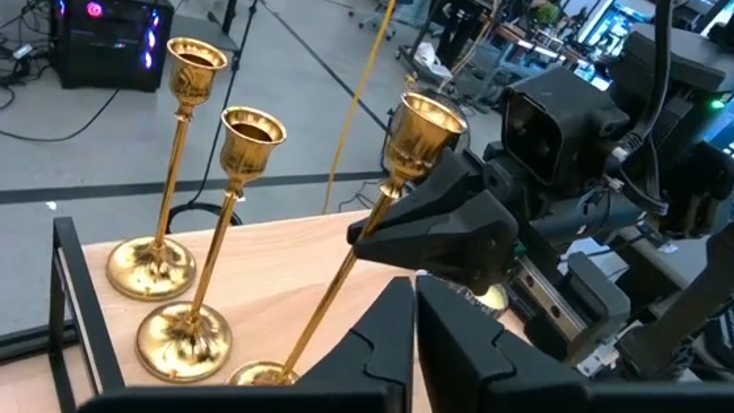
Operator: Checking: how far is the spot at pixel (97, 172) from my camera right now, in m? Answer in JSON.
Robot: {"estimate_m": 1.747}
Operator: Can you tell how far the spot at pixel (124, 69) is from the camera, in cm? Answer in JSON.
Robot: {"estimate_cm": 225.3}
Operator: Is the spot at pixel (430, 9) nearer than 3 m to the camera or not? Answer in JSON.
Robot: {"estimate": false}
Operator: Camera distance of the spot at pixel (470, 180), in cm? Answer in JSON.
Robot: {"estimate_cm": 24.4}
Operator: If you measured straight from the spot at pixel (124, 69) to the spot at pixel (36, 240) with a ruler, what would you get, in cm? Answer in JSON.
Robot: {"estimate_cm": 120.8}
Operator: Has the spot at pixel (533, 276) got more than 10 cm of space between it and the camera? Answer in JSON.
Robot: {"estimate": true}
